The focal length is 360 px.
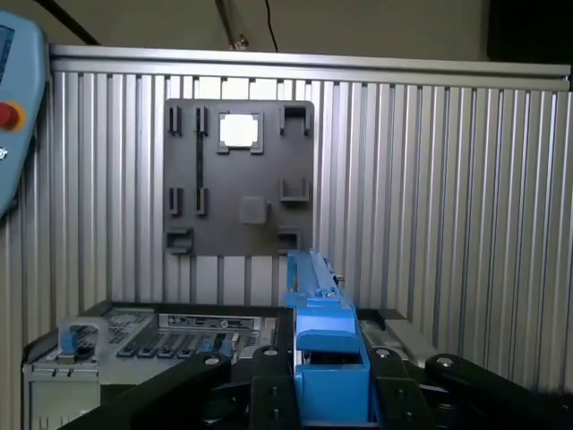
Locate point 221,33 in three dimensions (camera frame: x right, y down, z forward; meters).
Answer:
(-0.236, -0.684, 1.293)

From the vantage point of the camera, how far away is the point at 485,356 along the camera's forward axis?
531 millimetres

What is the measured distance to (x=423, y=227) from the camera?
51.4cm

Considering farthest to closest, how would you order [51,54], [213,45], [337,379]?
[213,45], [51,54], [337,379]

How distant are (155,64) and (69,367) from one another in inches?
15.36

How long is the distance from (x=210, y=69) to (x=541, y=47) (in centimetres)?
138.7

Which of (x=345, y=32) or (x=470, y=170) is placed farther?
(x=345, y=32)

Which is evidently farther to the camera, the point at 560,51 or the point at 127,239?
the point at 560,51

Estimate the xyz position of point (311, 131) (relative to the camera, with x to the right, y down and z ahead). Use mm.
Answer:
(35, -124, 495)

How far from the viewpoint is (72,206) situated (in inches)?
19.26

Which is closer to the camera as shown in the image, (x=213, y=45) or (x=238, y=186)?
(x=238, y=186)

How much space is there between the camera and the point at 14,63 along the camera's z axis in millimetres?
446

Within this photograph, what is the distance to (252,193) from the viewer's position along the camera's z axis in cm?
49.4

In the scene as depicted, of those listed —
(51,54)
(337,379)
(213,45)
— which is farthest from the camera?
(213,45)

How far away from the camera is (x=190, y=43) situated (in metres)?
1.29

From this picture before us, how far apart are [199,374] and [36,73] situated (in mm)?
510

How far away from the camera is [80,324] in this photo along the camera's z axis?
0.36m

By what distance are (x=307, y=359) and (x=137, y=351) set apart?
1.035 feet

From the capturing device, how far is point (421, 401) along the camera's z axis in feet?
0.29

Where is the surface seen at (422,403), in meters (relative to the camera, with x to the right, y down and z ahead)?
(0.034, 0.045, 0.087)

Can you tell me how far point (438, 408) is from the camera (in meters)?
0.11

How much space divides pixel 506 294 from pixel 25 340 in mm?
698

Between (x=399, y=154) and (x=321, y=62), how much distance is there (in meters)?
0.17
